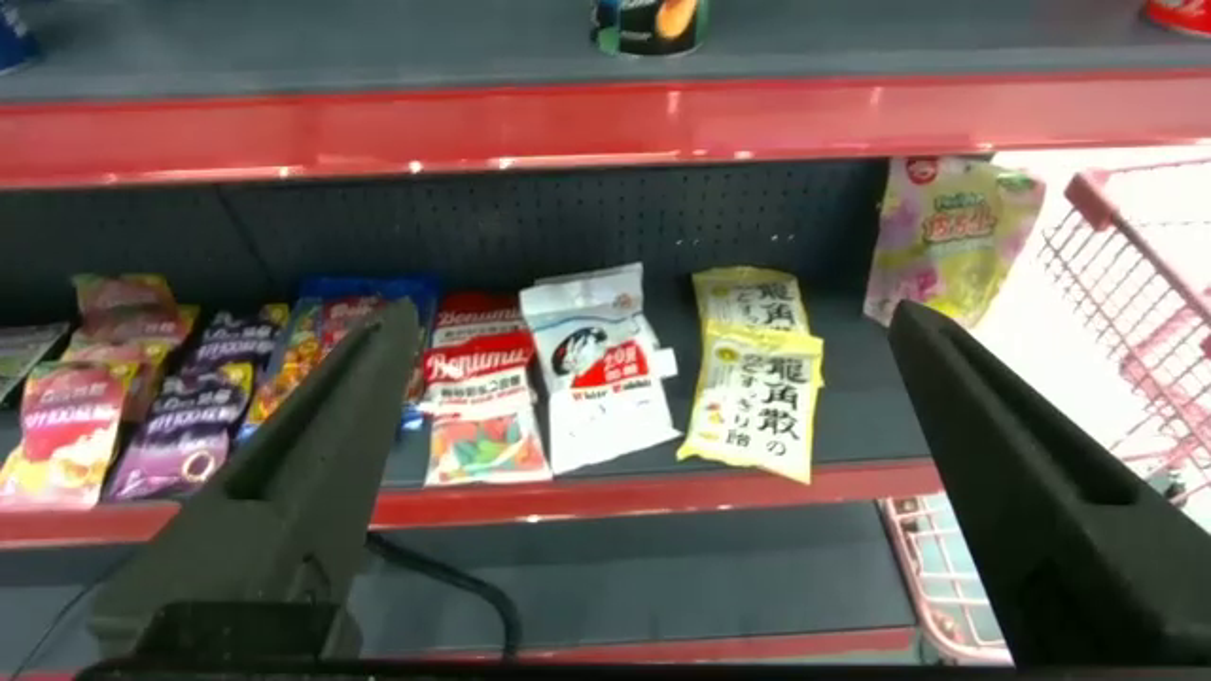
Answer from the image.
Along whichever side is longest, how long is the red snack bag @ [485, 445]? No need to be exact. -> 16 centimeters
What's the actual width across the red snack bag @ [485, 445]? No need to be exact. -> 11 centimeters
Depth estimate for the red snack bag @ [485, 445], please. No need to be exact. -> 65 centimeters
